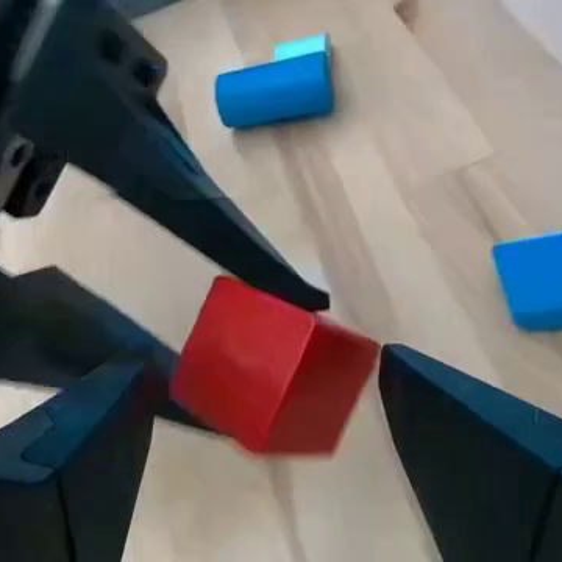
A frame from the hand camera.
how much distance between gripper fingers and the red block
Answer in inches. Number only.
0.6

